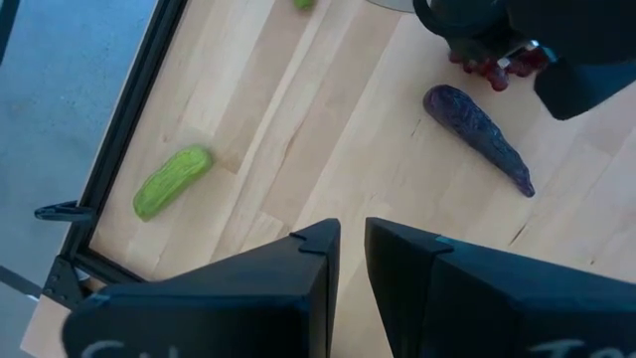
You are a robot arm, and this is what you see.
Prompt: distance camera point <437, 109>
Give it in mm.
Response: 345 mm

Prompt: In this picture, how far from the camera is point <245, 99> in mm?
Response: 393 mm

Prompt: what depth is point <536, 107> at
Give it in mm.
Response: 362 mm

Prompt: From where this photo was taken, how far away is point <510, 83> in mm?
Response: 362 mm

